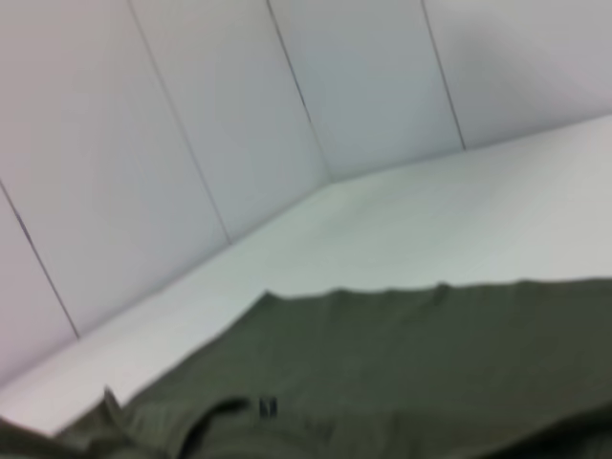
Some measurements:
From the camera's viewpoint, the farther of the cloth @ column 430, row 364 and the spot at column 531, row 214 is the spot at column 531, row 214.
Taking depth into account, the cloth @ column 430, row 364 and the spot at column 531, row 214 are 33.6 centimeters apart.
From where the picture was taken, the spot at column 259, row 229 is about 129.9 centimeters away.
